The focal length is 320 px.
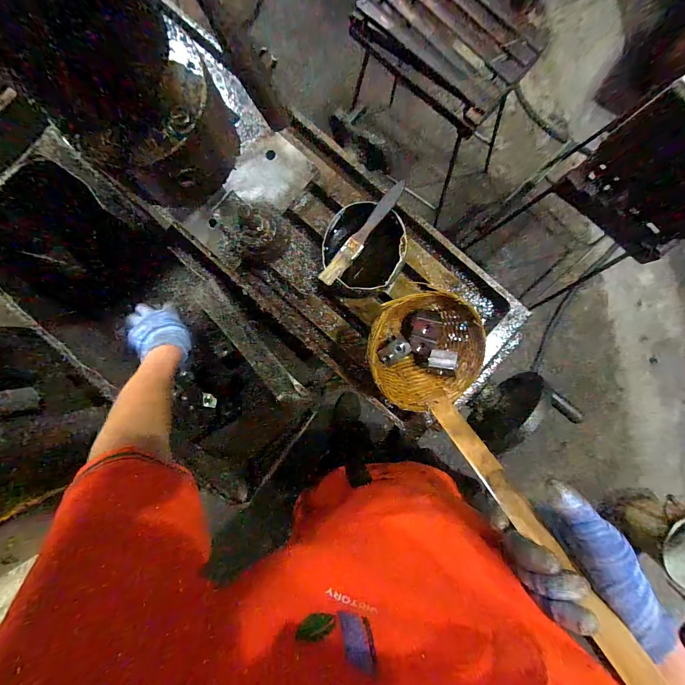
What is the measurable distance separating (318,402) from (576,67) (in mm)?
1671

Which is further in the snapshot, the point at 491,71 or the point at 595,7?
the point at 595,7

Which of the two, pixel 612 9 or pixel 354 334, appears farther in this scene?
pixel 612 9

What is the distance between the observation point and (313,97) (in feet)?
3.238

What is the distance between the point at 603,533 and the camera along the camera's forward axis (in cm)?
24.1

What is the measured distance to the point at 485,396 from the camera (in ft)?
1.572

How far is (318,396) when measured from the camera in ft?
1.482

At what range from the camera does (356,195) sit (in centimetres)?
44.4

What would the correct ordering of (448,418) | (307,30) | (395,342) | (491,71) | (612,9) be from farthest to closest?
(612,9) > (307,30) > (491,71) > (395,342) > (448,418)

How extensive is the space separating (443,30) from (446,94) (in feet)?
0.486

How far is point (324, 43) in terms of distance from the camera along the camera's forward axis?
2.919 feet

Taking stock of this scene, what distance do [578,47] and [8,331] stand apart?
6.226ft

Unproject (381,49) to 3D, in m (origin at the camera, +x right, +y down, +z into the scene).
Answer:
(0.098, -0.743, 0.818)

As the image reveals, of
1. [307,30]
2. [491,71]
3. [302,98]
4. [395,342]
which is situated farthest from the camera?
[302,98]

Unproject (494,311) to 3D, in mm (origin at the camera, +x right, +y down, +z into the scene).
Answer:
(216, -43, 458)

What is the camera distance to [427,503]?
1.146 feet

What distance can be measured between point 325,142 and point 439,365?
0.340m

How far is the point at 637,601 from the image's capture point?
0.230 m

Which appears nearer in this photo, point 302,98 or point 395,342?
point 395,342

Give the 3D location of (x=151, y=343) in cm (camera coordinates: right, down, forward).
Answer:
(-28.6, 0.2, 48.3)

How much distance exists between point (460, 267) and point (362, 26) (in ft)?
2.486

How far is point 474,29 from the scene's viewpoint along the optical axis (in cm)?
71.9

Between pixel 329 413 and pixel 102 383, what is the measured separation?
30.8cm
